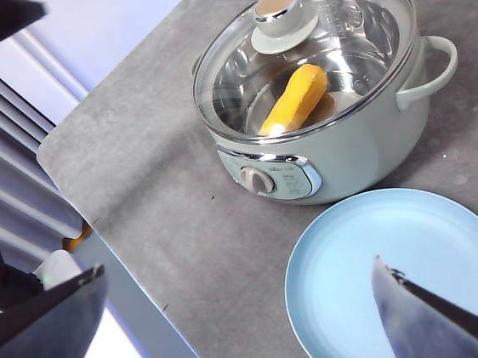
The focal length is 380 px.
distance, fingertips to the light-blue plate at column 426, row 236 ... 304 millimetres
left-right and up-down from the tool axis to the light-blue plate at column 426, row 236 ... right: 181 millimetres, down: 97 millimetres
